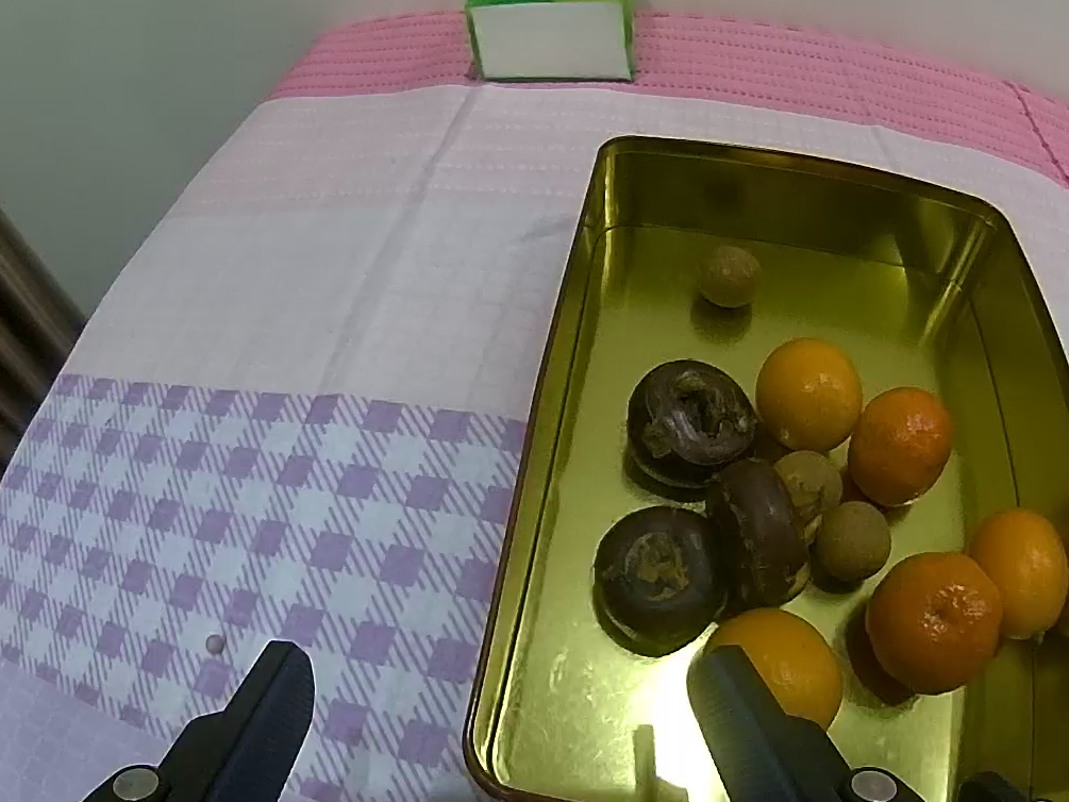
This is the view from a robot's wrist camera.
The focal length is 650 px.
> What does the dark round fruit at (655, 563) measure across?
0.034 metres, roughly.
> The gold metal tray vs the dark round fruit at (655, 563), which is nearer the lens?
It looks like the dark round fruit is nearer.
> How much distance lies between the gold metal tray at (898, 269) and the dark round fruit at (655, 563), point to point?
Approximately 0.189 metres.
